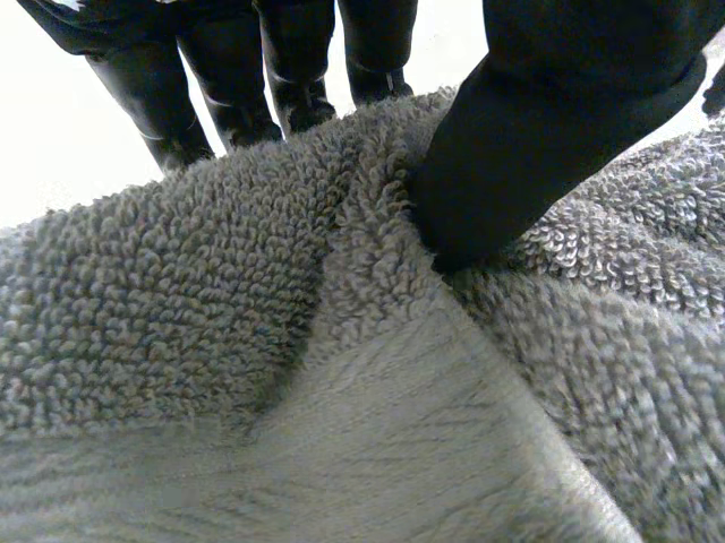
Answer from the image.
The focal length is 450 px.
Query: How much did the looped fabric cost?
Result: I can't tell its price from the photo.
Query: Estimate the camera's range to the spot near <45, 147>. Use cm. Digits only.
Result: 56.2
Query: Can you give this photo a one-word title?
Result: Towel
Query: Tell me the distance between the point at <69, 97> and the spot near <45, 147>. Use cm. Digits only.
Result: 7.2
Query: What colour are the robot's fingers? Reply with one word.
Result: Black
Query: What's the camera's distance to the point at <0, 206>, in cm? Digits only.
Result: 42.5
